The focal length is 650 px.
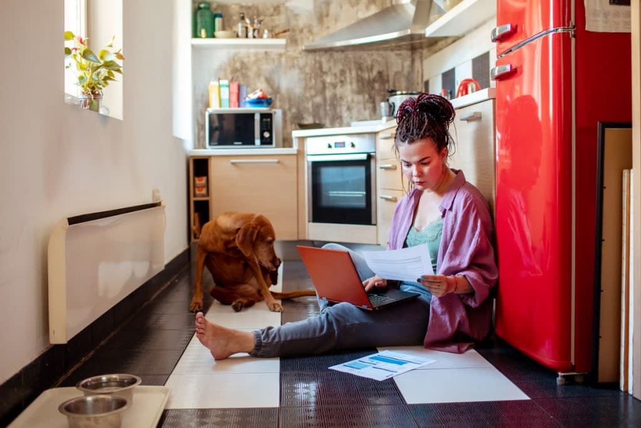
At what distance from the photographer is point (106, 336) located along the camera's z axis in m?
2.55

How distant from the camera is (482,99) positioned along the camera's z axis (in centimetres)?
230

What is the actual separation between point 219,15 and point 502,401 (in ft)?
14.4

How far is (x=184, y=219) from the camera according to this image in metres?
4.87

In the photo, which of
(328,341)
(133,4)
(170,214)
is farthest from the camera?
(170,214)

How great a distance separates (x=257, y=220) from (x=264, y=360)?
1.06 meters

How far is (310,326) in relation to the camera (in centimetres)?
221

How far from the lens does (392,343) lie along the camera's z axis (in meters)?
2.29

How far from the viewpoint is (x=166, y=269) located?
393 cm

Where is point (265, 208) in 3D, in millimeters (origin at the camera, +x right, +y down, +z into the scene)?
(-429, -39, 5008)

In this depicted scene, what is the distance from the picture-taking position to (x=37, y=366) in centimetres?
185

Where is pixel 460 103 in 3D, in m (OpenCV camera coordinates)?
(0.54, -0.43, 2.50)

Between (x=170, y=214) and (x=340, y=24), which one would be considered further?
(x=340, y=24)

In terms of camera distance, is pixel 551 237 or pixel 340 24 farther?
pixel 340 24

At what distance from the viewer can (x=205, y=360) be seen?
2201 mm

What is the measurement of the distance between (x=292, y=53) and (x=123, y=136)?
290 cm

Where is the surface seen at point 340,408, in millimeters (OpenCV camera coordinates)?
(52, 516, 1713)

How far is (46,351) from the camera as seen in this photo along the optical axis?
194 cm

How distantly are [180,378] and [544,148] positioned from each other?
1.30 m

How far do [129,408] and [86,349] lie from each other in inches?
27.1

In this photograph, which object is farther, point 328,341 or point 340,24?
point 340,24

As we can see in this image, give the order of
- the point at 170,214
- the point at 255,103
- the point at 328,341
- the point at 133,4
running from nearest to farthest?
1. the point at 328,341
2. the point at 133,4
3. the point at 170,214
4. the point at 255,103

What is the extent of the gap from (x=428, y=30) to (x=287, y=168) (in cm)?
146
